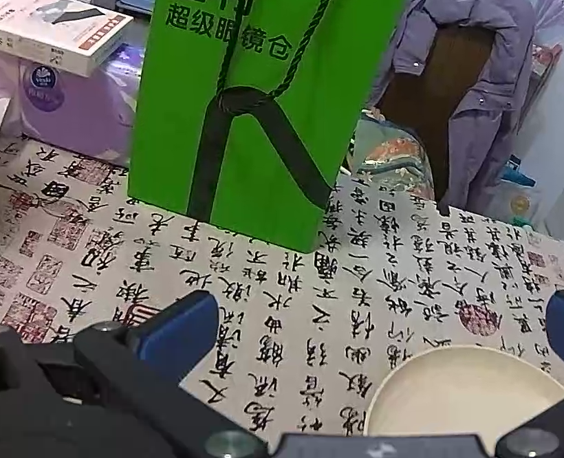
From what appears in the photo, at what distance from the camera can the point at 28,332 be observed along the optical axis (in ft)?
1.066

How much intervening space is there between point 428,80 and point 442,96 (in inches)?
1.85

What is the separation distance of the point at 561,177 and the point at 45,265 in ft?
5.251

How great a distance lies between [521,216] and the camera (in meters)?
1.561

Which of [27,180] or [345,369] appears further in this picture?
[27,180]

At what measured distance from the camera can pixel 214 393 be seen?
0.334 metres

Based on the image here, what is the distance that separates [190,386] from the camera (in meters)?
0.332

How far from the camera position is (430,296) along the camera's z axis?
0.454 metres

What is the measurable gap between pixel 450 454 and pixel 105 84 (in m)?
0.421

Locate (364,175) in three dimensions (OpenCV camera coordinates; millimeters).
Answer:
(137, -88, 845)

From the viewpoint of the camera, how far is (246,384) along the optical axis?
344 mm

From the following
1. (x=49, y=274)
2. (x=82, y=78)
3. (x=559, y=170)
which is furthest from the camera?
(x=559, y=170)

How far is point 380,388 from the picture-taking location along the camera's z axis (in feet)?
1.090

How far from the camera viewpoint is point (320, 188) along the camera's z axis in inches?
16.31

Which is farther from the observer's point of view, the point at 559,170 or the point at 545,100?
the point at 545,100

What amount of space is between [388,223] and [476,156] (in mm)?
642

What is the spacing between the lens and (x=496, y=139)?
1.082m

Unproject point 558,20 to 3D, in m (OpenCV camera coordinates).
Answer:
(1.103, -0.840, 1.742)

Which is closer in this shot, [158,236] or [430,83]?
[158,236]

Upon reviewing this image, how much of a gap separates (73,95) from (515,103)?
3.105ft

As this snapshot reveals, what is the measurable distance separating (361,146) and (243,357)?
1.944ft

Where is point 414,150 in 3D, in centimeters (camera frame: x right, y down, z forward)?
(24.1, -14.2, 91.1)

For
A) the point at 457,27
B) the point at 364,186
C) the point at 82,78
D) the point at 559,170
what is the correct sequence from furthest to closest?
1. the point at 559,170
2. the point at 457,27
3. the point at 364,186
4. the point at 82,78
